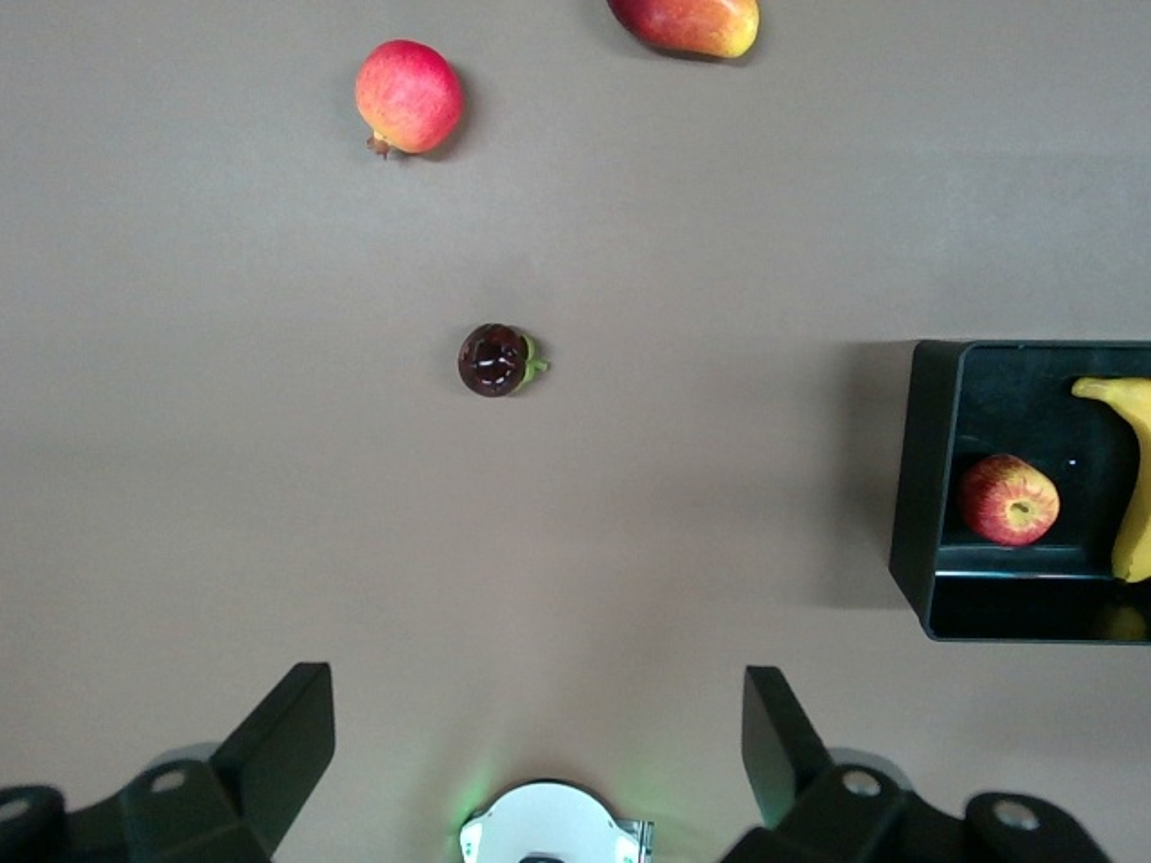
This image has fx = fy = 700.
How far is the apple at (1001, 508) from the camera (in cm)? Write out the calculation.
Real size ≈ 7.0 cm
Edge pixels: (980, 537), (1033, 466)
Apparent size = √((1033 − 980)² + (537 − 466)²) = 89 px
Distance from the camera = focal length × real size ÷ apparent size = 700 × 7.0 ÷ 89 = 55.1 cm
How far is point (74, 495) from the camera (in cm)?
67.4
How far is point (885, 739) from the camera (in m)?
0.695
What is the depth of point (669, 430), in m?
0.631
